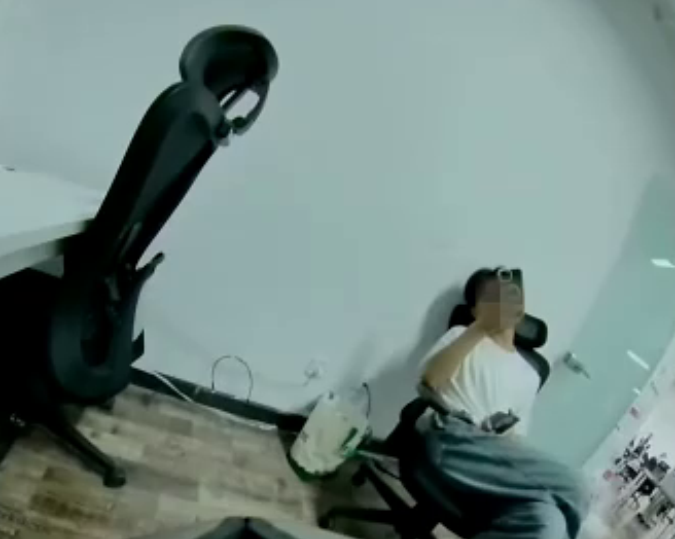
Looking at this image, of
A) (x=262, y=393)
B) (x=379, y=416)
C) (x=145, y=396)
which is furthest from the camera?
(x=379, y=416)

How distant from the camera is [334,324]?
1.305 metres

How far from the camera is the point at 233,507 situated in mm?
779

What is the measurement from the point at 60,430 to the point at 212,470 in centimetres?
55.3

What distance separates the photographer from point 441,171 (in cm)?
129.7

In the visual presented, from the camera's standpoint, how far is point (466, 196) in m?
1.360

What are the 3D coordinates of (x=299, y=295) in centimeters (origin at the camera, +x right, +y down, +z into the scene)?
(-14.4, 9.6, 122.2)

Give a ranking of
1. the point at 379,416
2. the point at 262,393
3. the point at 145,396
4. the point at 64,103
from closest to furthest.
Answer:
the point at 64,103 < the point at 145,396 < the point at 262,393 < the point at 379,416

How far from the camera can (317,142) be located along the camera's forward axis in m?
1.119

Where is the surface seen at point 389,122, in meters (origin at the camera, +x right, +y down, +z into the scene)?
(0.200, -0.531, 1.187)

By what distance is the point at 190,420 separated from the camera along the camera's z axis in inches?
41.78

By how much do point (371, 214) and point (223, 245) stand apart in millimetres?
556

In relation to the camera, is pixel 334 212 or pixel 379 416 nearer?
pixel 334 212

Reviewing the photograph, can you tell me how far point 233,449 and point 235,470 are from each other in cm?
11.3

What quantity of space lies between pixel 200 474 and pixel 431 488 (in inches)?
30.05

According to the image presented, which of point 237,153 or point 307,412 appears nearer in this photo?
point 237,153

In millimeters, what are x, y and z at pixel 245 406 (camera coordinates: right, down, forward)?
(-393, 602, 1256)

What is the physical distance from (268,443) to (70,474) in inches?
32.75

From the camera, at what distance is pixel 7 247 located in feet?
0.746

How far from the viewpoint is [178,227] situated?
0.995 metres

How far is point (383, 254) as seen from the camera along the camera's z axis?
130.1 cm

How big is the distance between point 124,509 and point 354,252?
3.908 feet

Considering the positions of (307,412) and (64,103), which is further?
(307,412)
